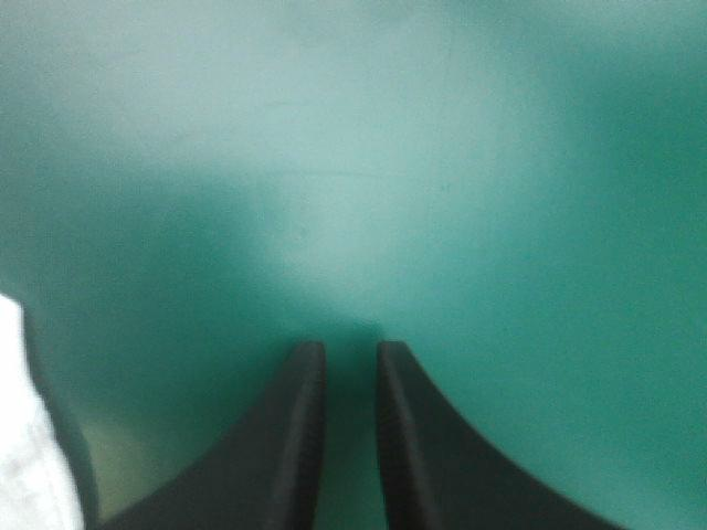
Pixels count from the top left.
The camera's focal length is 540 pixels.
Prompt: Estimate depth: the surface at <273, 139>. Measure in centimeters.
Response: 10.8 cm.

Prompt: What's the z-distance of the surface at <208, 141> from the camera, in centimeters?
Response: The surface at <208, 141> sits about 10.5 cm away.

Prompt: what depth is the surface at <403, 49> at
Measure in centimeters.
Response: Estimated at 11.3 cm.

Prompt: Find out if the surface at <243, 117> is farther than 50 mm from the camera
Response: Yep.

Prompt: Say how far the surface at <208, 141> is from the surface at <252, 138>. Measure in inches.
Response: I get 0.3 in.

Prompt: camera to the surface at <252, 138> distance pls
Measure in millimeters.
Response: About 107 mm from the camera.

